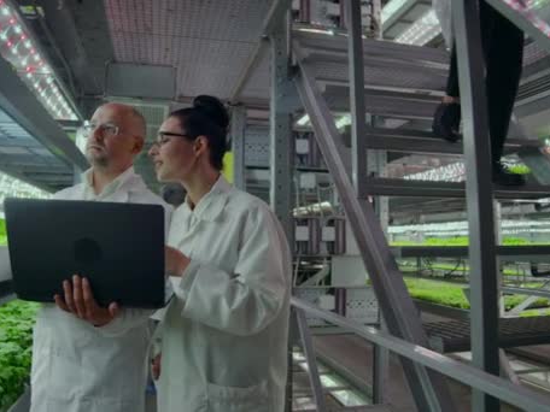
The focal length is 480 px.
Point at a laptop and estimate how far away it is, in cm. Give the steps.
Pixel: (87, 249)
Edge pixels: (7, 237), (163, 262)
Size in pixels = √((163 − 7)² + (262 − 237)²) = 158 px
Real size ≈ 37.4 cm
Distance = focal length × real size ÷ size in pixels = 480 × 37.4 ÷ 158 = 113.6 cm
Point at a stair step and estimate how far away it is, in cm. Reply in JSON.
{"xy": [458, 189], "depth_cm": 176.8}
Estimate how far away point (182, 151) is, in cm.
148.5
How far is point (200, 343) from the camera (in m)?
1.359
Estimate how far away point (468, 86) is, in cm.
131.6
